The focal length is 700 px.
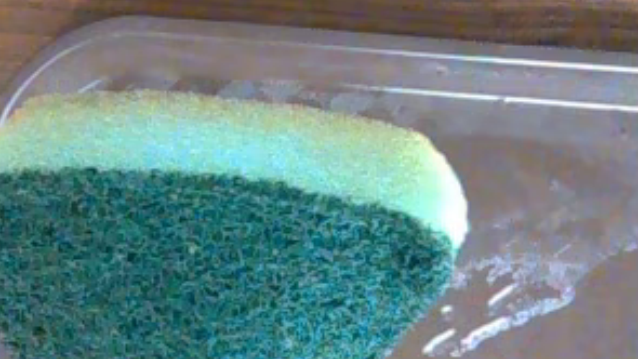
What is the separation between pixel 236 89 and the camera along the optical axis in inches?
8.45

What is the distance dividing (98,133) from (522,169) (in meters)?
0.182

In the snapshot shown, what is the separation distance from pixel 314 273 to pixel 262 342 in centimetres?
1.1

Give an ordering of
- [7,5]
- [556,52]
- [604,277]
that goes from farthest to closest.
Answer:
[604,277], [556,52], [7,5]

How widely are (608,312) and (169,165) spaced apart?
0.213m

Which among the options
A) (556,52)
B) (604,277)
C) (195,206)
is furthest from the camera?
(604,277)

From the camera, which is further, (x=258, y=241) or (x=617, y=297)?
(x=617, y=297)

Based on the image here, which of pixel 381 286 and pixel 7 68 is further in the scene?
pixel 7 68

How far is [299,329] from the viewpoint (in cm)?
7.9

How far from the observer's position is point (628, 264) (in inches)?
9.63

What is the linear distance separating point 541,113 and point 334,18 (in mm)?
70

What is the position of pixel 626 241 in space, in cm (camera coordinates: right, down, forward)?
(9.6, 2.1, 24.3)

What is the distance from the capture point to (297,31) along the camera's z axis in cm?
21.0

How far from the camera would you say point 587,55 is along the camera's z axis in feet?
0.735

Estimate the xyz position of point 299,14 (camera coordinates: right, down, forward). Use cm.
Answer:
(-0.7, -4.8, 21.6)

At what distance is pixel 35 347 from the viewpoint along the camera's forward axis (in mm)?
78

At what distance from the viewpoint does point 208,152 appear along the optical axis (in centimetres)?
7.3

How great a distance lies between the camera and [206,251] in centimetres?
7.4

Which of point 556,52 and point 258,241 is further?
point 556,52

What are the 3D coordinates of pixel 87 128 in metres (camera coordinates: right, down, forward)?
(-0.024, -0.005, 0.072)

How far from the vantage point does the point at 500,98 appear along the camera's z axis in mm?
227

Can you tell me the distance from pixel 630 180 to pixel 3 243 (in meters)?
0.211

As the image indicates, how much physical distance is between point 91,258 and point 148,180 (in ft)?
0.037
